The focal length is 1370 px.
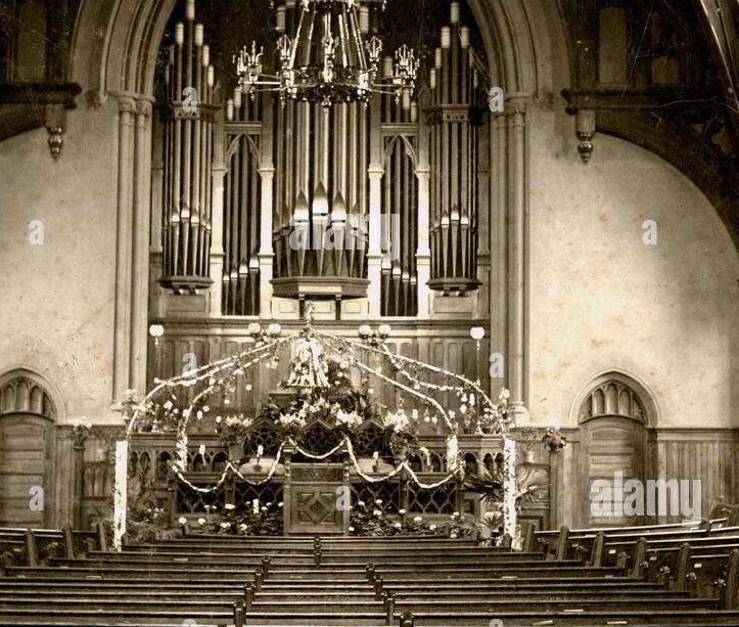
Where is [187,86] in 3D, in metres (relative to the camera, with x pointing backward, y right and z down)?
(-19.45, -2.60, -3.24)

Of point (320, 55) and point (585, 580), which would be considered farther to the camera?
point (320, 55)

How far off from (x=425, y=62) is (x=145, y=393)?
6.29m

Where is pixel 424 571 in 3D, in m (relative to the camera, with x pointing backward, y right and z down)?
(-9.95, 0.40, 1.86)

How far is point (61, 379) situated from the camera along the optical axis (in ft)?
59.7

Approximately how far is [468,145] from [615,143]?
7.12 feet

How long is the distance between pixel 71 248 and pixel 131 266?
0.85 m

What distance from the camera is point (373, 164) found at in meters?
19.8

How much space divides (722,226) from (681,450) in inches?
121

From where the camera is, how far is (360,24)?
1689 cm

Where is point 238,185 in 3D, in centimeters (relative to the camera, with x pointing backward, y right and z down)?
(-1982, -190, -186)

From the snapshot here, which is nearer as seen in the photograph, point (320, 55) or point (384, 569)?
point (384, 569)

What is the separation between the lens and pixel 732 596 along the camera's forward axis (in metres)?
8.40

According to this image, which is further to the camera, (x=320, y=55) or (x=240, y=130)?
(x=240, y=130)

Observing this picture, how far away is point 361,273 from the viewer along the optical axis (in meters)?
19.1

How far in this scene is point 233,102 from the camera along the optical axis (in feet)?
64.4

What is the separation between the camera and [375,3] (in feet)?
63.1

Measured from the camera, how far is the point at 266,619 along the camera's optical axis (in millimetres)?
7317

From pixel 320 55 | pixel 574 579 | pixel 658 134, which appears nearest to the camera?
pixel 574 579

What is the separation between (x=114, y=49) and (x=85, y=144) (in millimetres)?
1362

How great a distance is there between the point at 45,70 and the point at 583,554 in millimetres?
10019

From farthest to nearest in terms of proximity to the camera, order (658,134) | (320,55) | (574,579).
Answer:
(658,134) > (320,55) > (574,579)

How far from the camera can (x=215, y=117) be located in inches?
778
